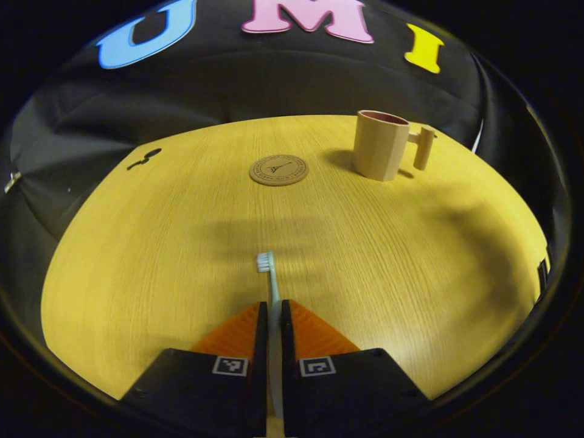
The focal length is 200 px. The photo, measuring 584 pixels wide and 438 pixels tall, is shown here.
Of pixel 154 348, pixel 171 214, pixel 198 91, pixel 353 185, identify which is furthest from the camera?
pixel 198 91

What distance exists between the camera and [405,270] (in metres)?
0.166

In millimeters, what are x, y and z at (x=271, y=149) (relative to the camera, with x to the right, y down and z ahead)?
(-39, -154, 356)

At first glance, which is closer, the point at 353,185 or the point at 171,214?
the point at 171,214

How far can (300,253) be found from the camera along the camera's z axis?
187 mm

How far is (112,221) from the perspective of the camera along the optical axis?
21.9cm

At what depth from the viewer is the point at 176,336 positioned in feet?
0.392

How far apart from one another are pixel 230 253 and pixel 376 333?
16.3cm

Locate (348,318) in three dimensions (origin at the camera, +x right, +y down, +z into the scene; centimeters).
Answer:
(4.9, 9.3, 13.8)

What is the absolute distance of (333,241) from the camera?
0.197 metres

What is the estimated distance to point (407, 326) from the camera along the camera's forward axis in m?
0.125

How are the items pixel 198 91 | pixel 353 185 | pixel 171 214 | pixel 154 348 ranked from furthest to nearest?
pixel 198 91 > pixel 353 185 > pixel 171 214 > pixel 154 348

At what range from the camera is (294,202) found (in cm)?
24.0

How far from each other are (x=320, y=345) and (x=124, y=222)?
1.025 feet

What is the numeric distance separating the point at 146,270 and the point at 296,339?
0.599 ft

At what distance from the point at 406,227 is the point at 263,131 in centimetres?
40.5

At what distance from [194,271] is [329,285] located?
13.1 cm

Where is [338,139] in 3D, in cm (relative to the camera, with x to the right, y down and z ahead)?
(10.5, -19.8, 38.9)

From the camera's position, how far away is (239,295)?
15.4 centimetres

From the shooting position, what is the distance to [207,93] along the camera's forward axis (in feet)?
1.308

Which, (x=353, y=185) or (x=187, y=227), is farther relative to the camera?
(x=353, y=185)

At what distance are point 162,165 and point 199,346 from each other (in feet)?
1.338

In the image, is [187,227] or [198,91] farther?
[198,91]
